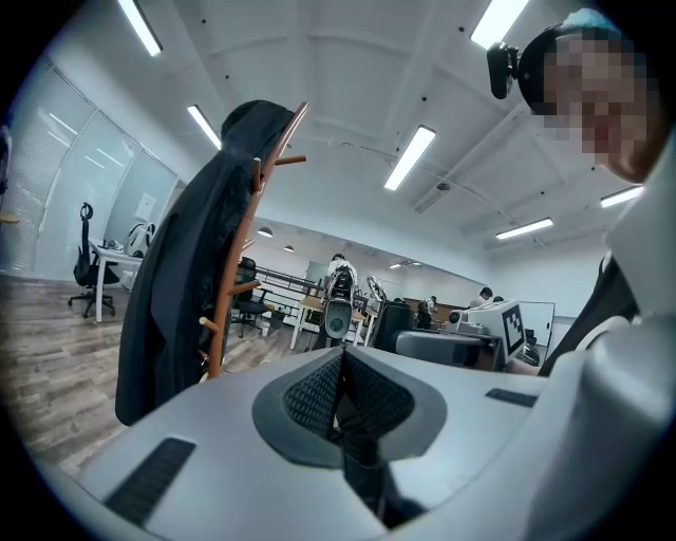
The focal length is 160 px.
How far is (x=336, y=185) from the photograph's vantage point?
133.24 inches

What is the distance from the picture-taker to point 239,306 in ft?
7.15

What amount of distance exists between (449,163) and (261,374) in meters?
3.44

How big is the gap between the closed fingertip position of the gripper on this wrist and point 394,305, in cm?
7.3

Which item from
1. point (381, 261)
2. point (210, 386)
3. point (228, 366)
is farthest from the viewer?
point (381, 261)

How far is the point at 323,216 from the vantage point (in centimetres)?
342.1

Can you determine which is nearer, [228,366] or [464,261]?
[228,366]

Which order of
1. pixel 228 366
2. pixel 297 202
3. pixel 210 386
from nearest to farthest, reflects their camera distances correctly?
pixel 210 386 → pixel 228 366 → pixel 297 202

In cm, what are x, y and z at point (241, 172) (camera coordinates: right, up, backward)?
(-25.7, 25.4, -34.1)

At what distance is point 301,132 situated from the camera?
98.79 inches

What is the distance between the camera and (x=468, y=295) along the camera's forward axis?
14.183 ft

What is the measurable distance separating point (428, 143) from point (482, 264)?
4.03m

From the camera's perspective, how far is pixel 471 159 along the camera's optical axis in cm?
177.8

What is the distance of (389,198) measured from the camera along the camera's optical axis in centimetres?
346.5

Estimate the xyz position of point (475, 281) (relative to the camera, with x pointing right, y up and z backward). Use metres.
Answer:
(3.755, -0.335, -3.623)

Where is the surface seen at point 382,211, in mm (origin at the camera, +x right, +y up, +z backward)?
(987, 1326, -3476)

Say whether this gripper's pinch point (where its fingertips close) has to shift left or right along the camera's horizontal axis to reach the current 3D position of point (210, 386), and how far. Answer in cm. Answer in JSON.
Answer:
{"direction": "left", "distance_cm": 6.5}

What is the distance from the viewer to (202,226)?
27.1cm

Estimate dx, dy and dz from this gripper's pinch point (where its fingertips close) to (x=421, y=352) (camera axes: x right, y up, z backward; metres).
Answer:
(0.068, -0.023, -0.018)

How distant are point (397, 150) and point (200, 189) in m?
3.20

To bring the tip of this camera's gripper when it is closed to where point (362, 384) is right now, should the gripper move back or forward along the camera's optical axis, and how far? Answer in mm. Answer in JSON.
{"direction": "back", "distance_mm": 28}

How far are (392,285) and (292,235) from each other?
328.8 centimetres

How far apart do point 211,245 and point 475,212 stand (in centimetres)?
455.5

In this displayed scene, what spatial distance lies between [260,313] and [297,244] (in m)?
2.47

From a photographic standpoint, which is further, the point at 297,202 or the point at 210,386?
the point at 297,202

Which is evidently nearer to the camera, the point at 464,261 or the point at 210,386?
the point at 210,386

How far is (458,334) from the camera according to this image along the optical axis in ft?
0.54
